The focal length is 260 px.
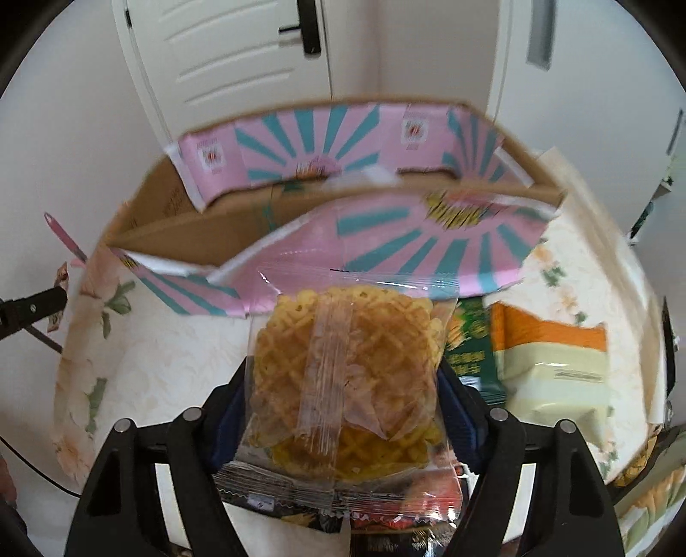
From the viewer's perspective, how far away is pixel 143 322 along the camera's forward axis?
207mm

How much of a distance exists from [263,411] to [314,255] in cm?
8.9

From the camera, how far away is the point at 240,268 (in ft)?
0.431

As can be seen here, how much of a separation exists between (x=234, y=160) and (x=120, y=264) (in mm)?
209

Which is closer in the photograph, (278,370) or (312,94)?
(278,370)

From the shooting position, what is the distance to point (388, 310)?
114mm

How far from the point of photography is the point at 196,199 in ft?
0.774

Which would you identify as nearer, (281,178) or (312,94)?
(281,178)

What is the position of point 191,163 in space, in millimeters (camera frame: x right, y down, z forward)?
(-165, -140, 226)

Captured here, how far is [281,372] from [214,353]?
0.389 ft

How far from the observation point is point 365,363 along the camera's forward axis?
9.9 cm

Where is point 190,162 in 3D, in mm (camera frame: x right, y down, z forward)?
(-165, -141, 224)

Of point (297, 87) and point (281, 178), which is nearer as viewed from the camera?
point (281, 178)

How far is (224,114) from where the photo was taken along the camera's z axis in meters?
0.827

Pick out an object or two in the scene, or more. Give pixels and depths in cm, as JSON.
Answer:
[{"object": "green cracker packet", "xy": [469, 342], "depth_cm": 15.7}, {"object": "pink-and-teal cardboard box", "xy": [386, 239], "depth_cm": 14.4}, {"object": "orange-and-cream bag", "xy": [553, 368], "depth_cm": 11.5}]

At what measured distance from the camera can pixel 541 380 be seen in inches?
4.50

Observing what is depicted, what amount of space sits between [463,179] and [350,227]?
200 mm

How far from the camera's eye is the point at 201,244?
0.435 feet
